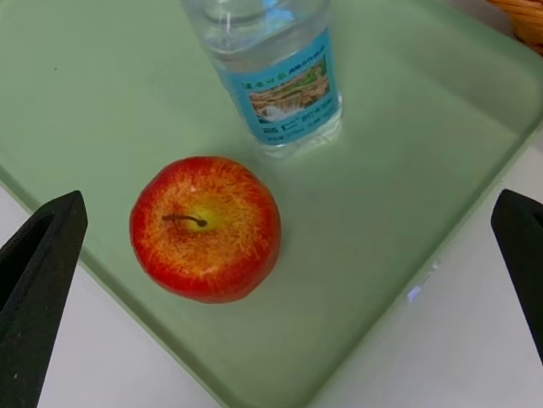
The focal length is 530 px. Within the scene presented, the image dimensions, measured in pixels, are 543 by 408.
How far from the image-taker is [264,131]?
0.965 feet

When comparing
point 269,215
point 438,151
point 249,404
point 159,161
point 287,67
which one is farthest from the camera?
point 159,161

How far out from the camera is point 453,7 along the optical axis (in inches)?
13.01

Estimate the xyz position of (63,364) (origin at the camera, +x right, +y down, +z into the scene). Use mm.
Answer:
(-131, 101, 322)

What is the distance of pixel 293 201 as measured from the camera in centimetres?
32.4

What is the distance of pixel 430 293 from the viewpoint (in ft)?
0.975

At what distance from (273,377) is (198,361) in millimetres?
46

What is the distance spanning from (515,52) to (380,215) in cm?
12.2

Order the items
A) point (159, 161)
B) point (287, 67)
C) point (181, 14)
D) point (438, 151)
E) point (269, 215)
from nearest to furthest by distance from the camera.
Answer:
point (287, 67)
point (269, 215)
point (438, 151)
point (159, 161)
point (181, 14)

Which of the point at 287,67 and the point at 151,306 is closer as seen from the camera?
the point at 287,67

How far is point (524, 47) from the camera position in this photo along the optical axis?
0.314 meters

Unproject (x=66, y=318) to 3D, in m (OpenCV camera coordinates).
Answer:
(-0.132, 0.074, 0.330)

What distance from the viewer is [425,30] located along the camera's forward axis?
13.45 inches

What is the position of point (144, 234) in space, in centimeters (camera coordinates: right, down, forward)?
(-6.3, 1.5, 25.9)

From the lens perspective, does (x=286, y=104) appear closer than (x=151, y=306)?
Yes

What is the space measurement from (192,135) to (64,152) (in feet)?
0.308

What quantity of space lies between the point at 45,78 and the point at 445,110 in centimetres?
27.9

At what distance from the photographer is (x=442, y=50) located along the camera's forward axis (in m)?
0.336

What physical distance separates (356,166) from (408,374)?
123mm

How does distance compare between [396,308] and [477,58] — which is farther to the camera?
[477,58]

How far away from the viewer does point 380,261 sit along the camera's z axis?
30.5 cm

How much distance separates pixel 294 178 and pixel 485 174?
10.9 cm

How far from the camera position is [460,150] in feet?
1.037
